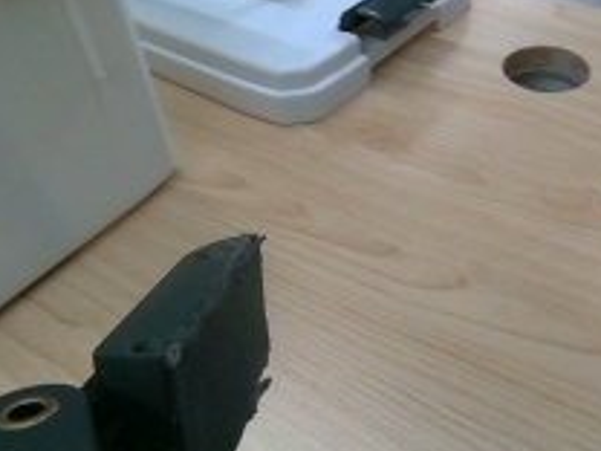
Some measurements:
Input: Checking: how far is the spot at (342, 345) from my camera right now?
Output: 23 cm
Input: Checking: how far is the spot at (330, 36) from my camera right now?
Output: 33 cm
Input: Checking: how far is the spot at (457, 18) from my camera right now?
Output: 39 cm
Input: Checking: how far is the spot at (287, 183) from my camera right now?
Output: 30 cm
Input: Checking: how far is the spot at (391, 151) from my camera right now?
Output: 31 cm
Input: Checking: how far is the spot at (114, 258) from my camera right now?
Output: 28 cm
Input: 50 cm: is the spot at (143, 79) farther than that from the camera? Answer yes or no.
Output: no
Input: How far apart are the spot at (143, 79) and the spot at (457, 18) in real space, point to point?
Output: 21 cm
